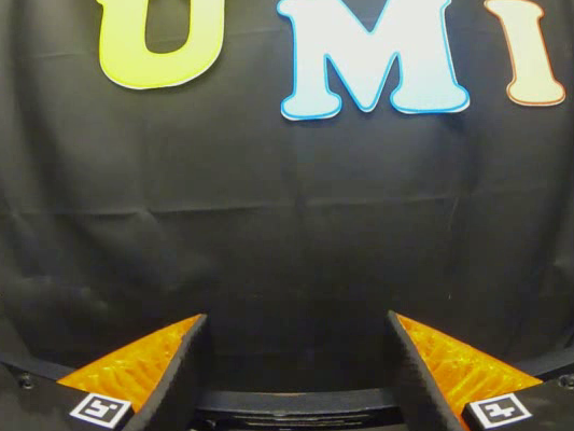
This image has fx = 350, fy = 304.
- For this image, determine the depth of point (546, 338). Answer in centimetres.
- around 69.5 cm
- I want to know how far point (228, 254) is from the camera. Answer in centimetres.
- around 68.6 cm
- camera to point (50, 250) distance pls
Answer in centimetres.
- around 65.7 cm
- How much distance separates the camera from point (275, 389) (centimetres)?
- around 76.7 cm
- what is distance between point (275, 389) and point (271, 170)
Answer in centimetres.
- around 59.7 cm
